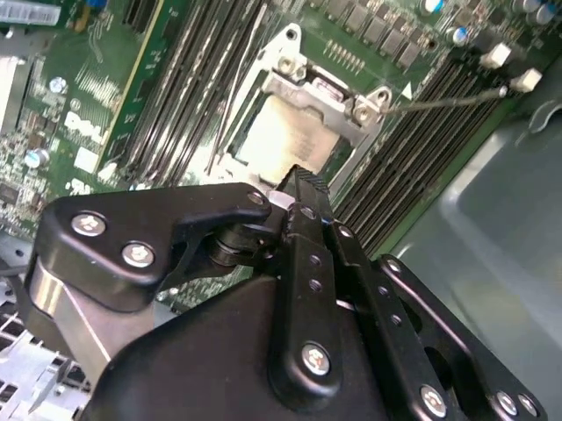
Looking at this photo, what's the depth of the spot at pixel 414,333? No need to be exact. 86 millimeters
Which is more close to camera, the spot at pixel 449,111 or the spot at pixel 273,396? The spot at pixel 273,396
For this image, determine the depth of the spot at pixel 358,179. No need to be exact. 201 millimeters
Estimate the distance between the camera and the spot at pixel 74,39. No need to be exact. 174 millimeters
how far away is the spot at pixel 186,323 from the spot at pixel 358,179
No need to be exact. 153 millimeters
What's the range from the camera to the spot at pixel 249,96? No need to be exact. 182 millimeters
